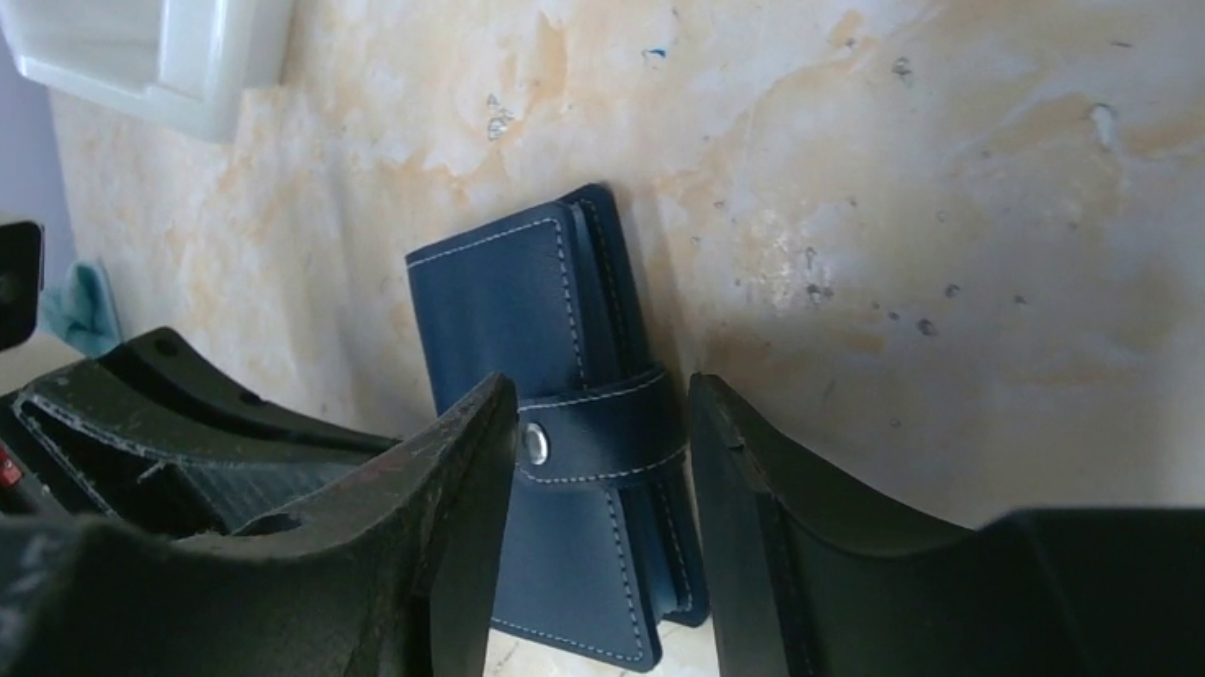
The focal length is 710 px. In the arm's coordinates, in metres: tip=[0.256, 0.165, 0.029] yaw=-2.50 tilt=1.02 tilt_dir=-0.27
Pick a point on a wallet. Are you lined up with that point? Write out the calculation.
Wallet: pixel (525, 300)
Spot straight below the gripper: (606, 386)
Gap right in the picture ≈ -0.026 m
Gap up in the picture ≈ 0.016 m
Picture right, in the arm's axes = (cos(yaw), sin(yaw)) = (cos(-2.50), sin(-2.50)) = (-0.801, -0.598)
Picture up, in the arm's axes = (-sin(yaw), cos(yaw)) = (0.598, -0.801)
Move = gap right × picture right + gap up × picture up = -0.026 × (-0.801, -0.598) + 0.016 × (0.598, -0.801) = (0.030, 0.003) m
New position = tip + move = (0.256, 0.165) + (0.030, 0.003) = (0.286, 0.168) m
Length of the move = √(0.030² + 0.003²) = 0.030 m
Lined up (within 0.02 m)? 0.030 ≥ 0.02, so no
